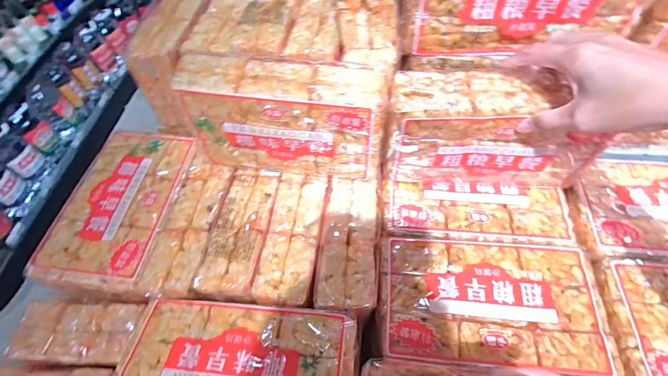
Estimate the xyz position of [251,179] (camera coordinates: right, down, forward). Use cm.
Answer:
(-10.9, -1.1, 46.6)

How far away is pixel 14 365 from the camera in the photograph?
37.0 cm

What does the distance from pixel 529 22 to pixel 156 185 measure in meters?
0.490

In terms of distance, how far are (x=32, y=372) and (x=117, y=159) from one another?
271 millimetres

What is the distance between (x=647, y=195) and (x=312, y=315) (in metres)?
0.430

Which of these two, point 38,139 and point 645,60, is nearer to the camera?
point 645,60

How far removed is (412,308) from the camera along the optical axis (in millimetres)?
374

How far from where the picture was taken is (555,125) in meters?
0.321

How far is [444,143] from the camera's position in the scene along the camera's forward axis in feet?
1.276

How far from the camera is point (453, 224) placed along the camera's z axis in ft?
1.427

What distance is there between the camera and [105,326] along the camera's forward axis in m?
0.395

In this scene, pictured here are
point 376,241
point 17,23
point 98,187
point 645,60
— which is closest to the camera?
point 645,60

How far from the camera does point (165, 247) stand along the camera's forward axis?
0.415 m

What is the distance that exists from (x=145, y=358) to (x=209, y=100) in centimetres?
27.2

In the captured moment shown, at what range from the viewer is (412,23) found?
0.382 m

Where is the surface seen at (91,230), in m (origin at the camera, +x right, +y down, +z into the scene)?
(-0.301, 0.052, 0.436)

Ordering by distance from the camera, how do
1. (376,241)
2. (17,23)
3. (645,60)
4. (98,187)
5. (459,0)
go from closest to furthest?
(645,60)
(459,0)
(376,241)
(98,187)
(17,23)

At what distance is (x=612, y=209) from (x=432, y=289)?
24.6 cm

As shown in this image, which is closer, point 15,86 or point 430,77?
point 430,77

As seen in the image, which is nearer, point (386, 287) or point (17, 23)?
point (386, 287)

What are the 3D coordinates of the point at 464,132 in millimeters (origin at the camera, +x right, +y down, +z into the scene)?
(140, -59, 377)

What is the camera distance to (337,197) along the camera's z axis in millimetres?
454

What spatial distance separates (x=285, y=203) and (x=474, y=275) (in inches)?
9.33
